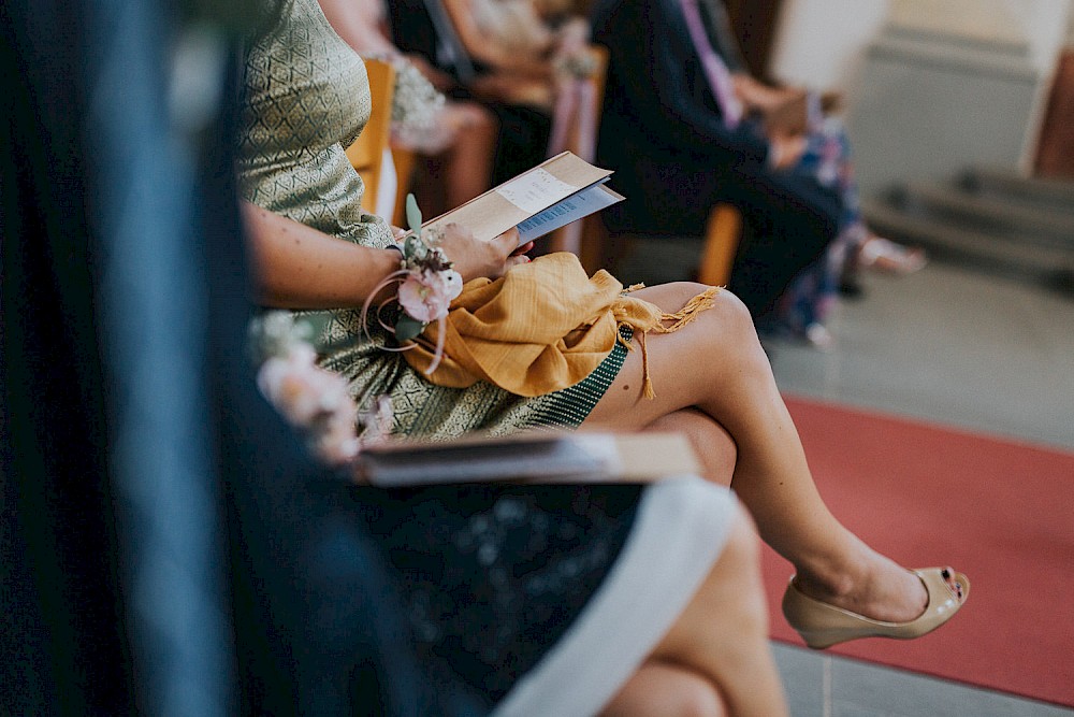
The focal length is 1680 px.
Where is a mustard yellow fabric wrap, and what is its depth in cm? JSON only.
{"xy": [539, 327], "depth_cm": 175.1}
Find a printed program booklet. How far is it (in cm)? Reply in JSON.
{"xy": [528, 460], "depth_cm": 134.8}
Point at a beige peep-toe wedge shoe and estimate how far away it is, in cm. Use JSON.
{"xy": [860, 626], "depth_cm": 204.2}
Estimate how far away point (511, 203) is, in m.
1.862
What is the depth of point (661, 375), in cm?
184.1
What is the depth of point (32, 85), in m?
1.213
